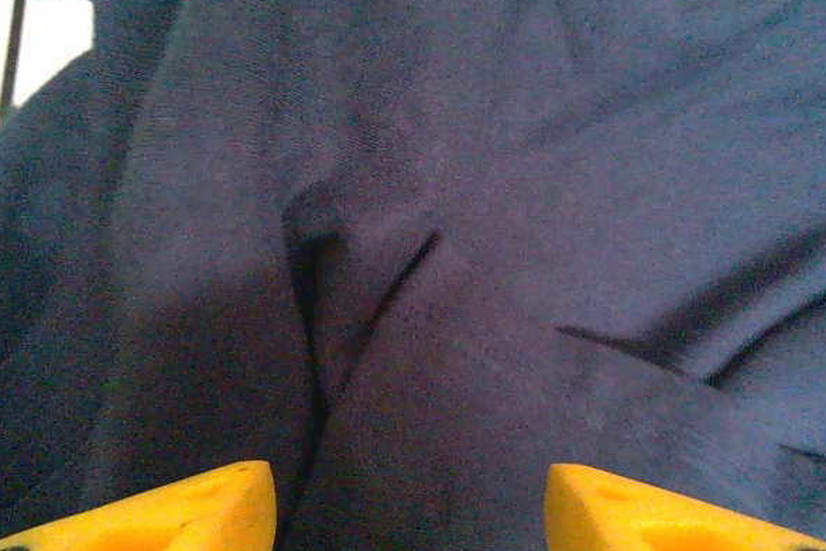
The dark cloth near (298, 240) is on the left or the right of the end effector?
left
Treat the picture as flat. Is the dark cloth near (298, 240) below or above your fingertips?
above
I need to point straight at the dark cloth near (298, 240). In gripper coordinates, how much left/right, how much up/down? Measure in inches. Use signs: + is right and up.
-1.0, 1.0
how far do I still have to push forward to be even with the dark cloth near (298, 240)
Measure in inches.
1.9
